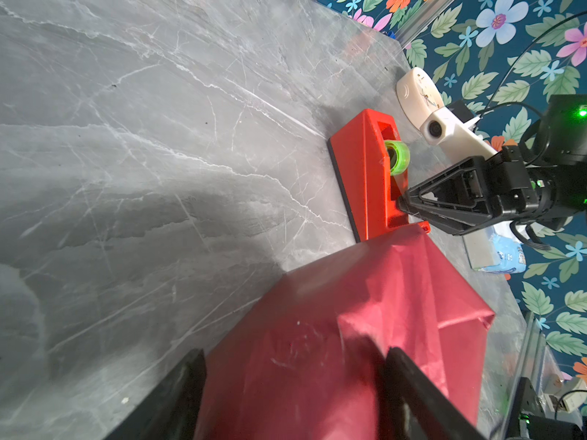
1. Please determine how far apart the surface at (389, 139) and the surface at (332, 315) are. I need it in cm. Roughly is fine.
Looks like 26 cm.
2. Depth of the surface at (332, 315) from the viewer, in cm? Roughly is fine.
The depth is 10 cm.
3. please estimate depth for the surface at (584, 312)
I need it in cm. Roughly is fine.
Looks like 54 cm.
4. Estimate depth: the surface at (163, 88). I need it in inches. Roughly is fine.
About 9 in from the camera.
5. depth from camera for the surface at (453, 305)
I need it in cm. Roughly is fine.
Estimated at 12 cm.
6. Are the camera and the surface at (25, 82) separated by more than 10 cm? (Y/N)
Y
